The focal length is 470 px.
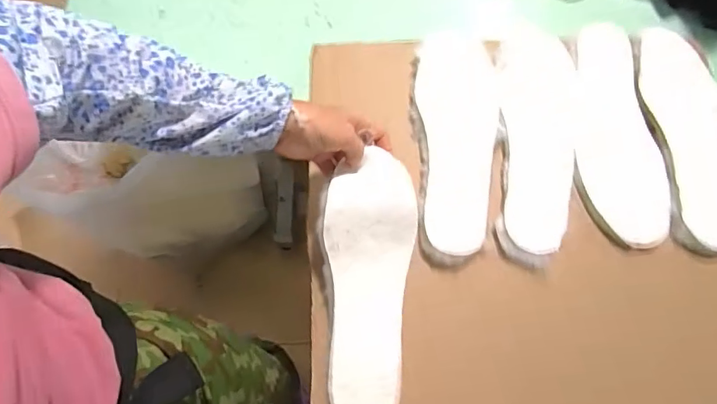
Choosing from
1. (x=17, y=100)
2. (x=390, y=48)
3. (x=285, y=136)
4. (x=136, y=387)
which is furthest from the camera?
(x=390, y=48)

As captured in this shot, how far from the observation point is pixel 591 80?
0.559 m

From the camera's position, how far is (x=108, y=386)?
0.981 ft

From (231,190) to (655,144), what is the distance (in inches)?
38.20

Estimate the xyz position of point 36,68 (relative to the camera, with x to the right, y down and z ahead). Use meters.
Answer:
(-0.188, -0.078, 0.272)

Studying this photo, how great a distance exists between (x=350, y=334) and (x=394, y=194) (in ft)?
0.482

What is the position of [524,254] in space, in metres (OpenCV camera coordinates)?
(0.175, 0.055, 0.493)

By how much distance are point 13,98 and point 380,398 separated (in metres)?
0.370

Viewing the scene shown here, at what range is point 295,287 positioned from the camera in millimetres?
1204

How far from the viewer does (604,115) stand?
0.544m

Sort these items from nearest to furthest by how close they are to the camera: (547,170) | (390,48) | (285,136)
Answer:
(285,136) → (547,170) → (390,48)

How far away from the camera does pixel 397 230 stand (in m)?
0.474

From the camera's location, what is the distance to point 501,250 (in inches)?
19.93

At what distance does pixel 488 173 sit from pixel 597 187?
11.7cm

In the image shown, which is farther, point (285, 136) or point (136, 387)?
point (285, 136)

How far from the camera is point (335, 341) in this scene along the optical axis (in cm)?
46.4

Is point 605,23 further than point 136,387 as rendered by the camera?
Yes

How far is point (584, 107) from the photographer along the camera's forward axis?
544 millimetres

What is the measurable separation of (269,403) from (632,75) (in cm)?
59.3

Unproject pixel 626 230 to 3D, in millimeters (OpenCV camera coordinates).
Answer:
(285, 30, 496)

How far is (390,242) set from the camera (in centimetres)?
47.5

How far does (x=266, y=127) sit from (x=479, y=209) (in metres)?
0.250

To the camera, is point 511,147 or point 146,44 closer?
point 146,44
